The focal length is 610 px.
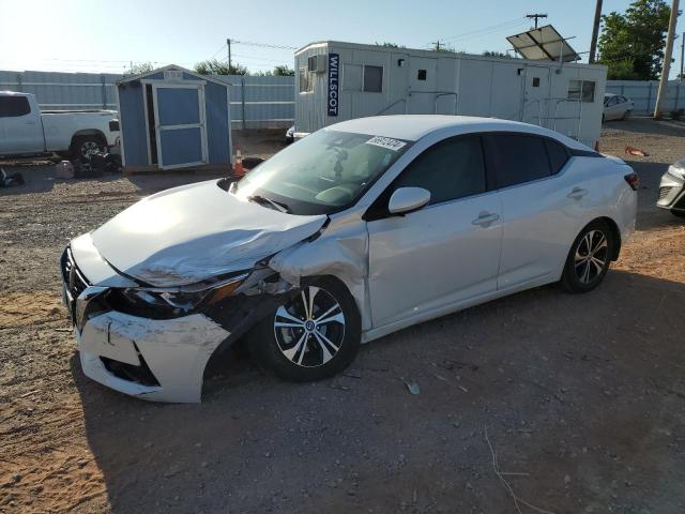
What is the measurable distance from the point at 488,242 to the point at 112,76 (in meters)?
21.8

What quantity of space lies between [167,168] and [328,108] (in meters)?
4.11

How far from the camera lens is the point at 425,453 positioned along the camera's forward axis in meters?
3.08

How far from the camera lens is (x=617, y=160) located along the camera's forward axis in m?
5.58

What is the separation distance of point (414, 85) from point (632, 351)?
39.3 ft

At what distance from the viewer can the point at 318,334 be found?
3607 millimetres

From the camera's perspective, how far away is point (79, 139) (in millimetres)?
15812

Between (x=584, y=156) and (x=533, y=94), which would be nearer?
(x=584, y=156)

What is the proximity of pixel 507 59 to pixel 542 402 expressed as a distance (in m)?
14.4

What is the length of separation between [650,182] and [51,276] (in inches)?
506

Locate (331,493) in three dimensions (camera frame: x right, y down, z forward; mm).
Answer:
(-51, 1080, 2770)

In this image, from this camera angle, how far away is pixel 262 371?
12.3 ft

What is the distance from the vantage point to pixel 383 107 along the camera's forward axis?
588 inches

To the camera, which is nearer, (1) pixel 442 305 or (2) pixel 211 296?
(2) pixel 211 296

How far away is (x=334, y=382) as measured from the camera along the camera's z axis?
145 inches

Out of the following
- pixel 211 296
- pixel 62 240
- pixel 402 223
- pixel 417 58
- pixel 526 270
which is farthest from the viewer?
pixel 417 58

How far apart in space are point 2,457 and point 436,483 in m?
2.11

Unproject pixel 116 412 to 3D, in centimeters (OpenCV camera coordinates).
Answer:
(-125, 86, 335)

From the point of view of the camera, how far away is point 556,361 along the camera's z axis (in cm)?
412

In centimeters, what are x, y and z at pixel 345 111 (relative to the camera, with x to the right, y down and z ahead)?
(6, -349, 1455)

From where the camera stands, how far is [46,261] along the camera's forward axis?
20.7 feet

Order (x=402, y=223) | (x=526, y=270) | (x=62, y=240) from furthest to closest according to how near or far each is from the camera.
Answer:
1. (x=62, y=240)
2. (x=526, y=270)
3. (x=402, y=223)
